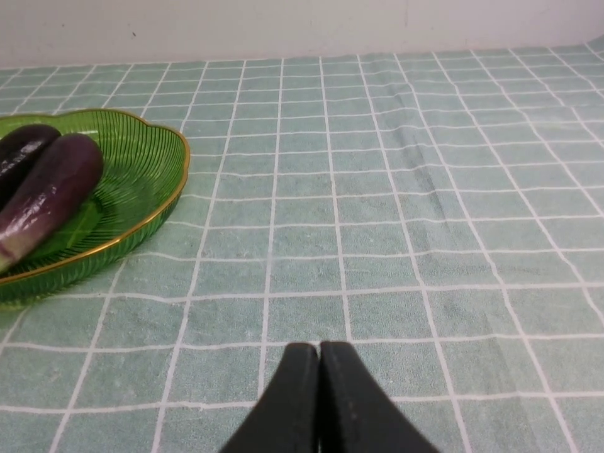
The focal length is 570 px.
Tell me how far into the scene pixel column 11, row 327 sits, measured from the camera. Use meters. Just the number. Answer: 0.330
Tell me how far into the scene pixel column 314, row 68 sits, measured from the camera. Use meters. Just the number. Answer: 0.690
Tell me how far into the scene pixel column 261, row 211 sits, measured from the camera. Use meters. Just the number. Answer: 0.431
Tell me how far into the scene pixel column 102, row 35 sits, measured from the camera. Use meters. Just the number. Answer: 0.735
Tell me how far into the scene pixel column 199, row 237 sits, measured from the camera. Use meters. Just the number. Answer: 0.403
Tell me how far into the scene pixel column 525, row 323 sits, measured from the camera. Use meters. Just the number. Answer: 0.318
